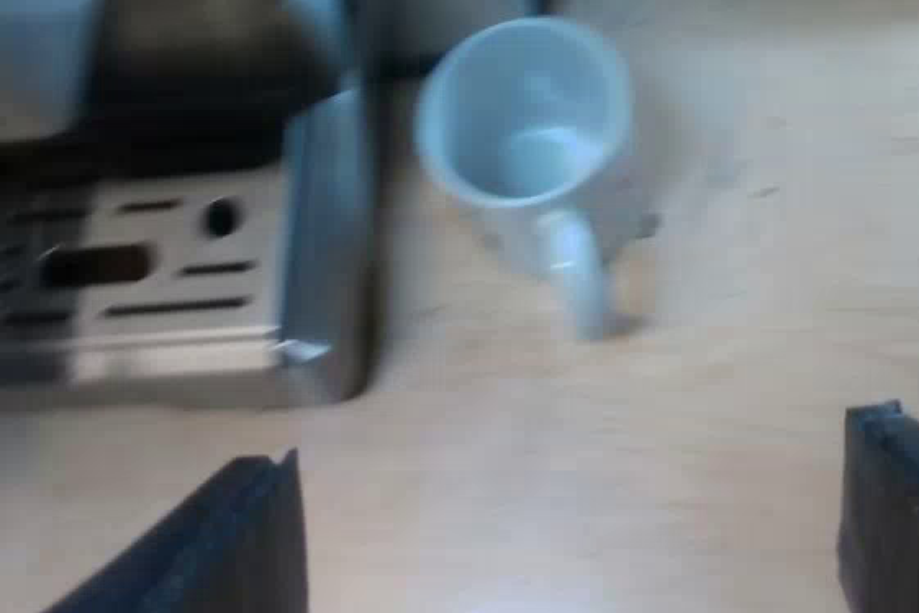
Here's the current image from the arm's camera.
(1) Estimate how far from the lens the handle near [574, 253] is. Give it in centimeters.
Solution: The depth is 38.6 cm.
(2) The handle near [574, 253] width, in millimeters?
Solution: Around 19 mm, I'd say.
